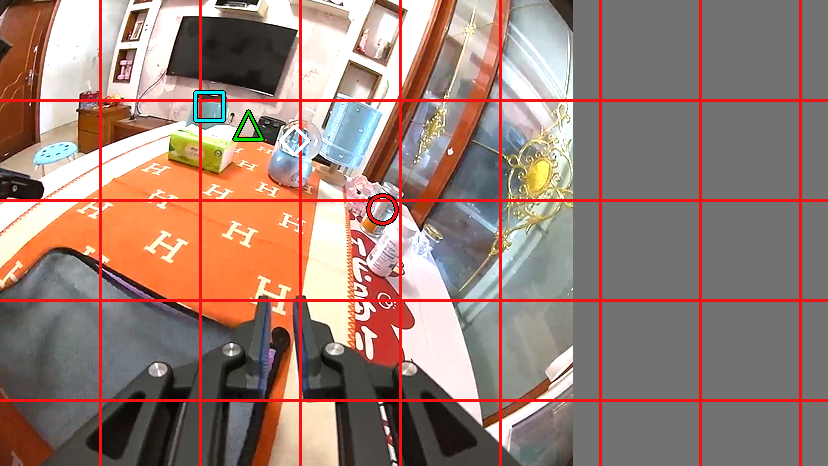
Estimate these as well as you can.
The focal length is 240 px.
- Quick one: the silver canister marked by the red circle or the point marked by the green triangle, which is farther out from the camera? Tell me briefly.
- Farther: the point marked by the green triangle
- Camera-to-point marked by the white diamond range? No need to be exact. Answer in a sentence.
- It's about 51 centimeters away.
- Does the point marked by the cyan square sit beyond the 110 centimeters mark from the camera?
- no
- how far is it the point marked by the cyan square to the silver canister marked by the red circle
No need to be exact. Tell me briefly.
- approx 51 centimeters
